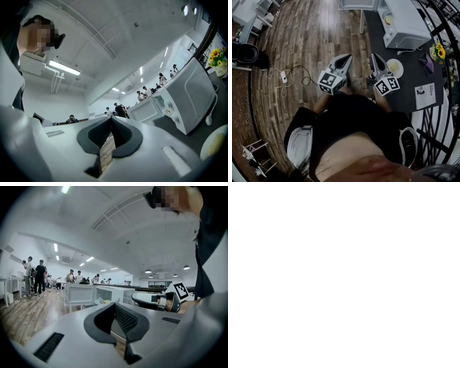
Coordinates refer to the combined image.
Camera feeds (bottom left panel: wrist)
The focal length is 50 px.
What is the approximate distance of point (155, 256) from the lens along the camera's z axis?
3.200m

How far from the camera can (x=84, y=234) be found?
1.640 m

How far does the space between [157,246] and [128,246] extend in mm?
1754

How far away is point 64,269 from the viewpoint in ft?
14.003

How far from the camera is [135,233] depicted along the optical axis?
6.776 ft

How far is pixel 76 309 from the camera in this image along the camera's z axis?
1.562m

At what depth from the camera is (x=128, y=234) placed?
7.214ft

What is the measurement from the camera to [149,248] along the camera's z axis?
268.6cm

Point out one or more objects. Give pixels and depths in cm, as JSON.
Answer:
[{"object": "microwave", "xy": [117, 294], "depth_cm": 42.9}, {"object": "dish", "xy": [105, 301], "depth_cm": 57.3}]

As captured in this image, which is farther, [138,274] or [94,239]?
[138,274]

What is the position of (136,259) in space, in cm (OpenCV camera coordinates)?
(182.3, -146.9, 404.9)

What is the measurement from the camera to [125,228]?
76.18 inches

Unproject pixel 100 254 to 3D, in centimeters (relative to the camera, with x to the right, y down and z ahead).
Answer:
(-60.6, -106.2, 228.2)

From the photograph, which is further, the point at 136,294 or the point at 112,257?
the point at 112,257

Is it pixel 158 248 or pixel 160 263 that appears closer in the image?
pixel 158 248

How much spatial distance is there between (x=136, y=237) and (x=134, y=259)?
1936 millimetres

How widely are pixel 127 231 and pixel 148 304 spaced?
3.036 m

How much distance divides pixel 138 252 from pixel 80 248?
11.012 ft
